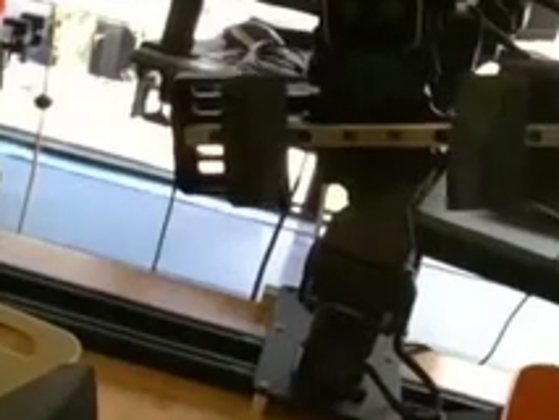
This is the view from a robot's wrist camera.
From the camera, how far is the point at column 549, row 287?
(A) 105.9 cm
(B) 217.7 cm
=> A
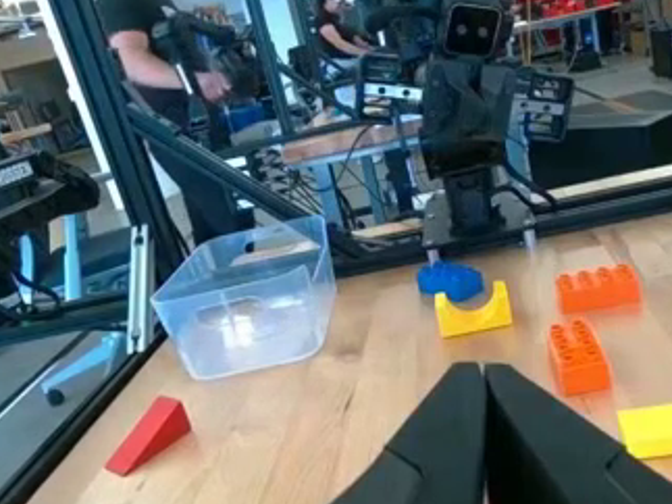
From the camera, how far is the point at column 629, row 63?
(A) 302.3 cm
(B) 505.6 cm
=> B
